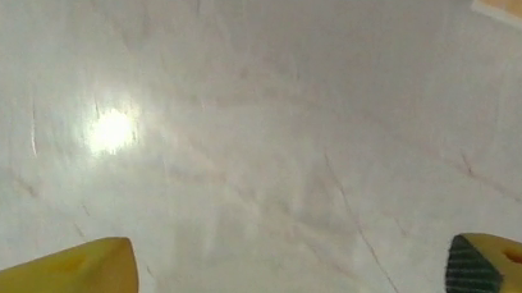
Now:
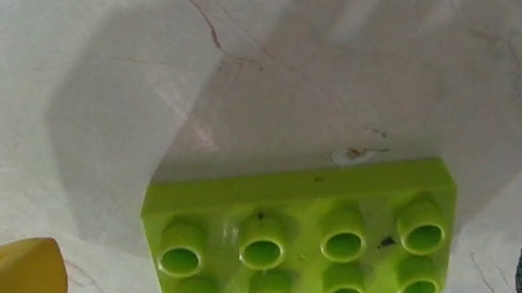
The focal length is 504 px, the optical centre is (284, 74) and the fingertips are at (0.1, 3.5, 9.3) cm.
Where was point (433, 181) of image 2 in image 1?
out of view
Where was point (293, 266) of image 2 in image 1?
out of view
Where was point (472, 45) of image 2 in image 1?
[277, 240]
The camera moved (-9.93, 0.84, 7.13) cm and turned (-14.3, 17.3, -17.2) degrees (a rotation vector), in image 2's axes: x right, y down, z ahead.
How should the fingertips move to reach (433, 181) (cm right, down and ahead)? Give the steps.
In image 1: out of view, so can't triangulate
Estimated depth ≈ 10.3 cm
Right of the camera = (x − centre x) × depth ÷ focal length = (433 − 284) × 10.3 ÷ 504 = 3.0 cm
Down from the camera = (y − centre y) × depth ÷ focal length = (181 − 74) × 10.3 ÷ 504 = 2.2 cm
Offset = (right, down, depth) − fingertips = (3.0, 2.2, 10.3) − (0.1, 3.5, 9.3) = (2.9, -1.3, 1.0) cm
Is that point where the fingertips would close? no
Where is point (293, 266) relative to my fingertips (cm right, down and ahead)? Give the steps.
In image 1: out of view, so can't triangulate
Estimated depth ≈ 10.5 cm
Right of the camera = (x − centre x) × depth ÷ focal length = (293 − 284) × 10.5 ÷ 504 = 0.2 cm
Down from the camera = (y − centre y) × depth ÷ focal length = (266 − 74) × 10.5 ÷ 504 = 4.0 cm
Offset = (right, down, depth) − fingertips = (0.2, 4.0, 10.5) − (0.1, 3.5, 9.3) = (0.1, 0.5, 1.2) cm
Is that point where the fingertips would close? maybe
